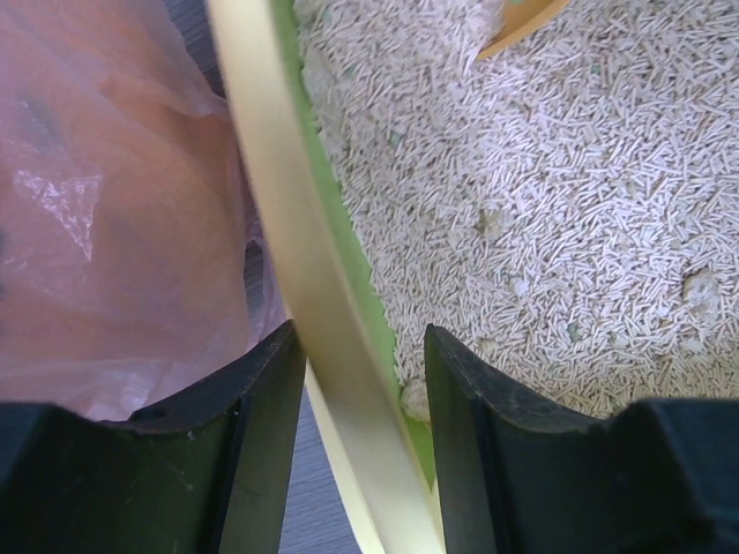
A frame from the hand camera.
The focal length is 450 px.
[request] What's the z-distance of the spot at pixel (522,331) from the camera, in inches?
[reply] 8.6 inches
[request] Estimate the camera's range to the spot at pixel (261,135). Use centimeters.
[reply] 12.8 centimeters
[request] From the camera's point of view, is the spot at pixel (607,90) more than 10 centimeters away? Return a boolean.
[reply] True
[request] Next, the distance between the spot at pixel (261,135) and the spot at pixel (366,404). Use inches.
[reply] 3.2 inches
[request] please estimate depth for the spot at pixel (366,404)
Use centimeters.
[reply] 12.7 centimeters
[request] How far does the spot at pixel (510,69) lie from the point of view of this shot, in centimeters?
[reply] 19.5 centimeters
